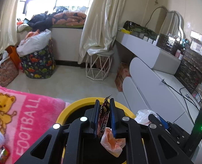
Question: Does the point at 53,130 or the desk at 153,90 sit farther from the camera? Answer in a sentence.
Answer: Between the desk at 153,90 and the point at 53,130, the one that lies farther from the camera is the desk at 153,90.

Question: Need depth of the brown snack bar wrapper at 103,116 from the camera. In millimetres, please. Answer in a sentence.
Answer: From the viewpoint of this photo, the brown snack bar wrapper at 103,116 is 106 millimetres away.

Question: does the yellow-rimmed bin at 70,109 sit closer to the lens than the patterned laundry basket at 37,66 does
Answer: Yes

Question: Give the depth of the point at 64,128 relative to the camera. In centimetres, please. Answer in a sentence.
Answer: From the viewpoint of this photo, the point at 64,128 is 6.8 centimetres away.

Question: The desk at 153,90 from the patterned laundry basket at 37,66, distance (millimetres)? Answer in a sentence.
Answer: A straight line from the desk at 153,90 to the patterned laundry basket at 37,66 would be 1195 millimetres long.

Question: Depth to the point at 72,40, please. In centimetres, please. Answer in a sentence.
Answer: In camera coordinates, the point at 72,40 has a depth of 115.9 centimetres.

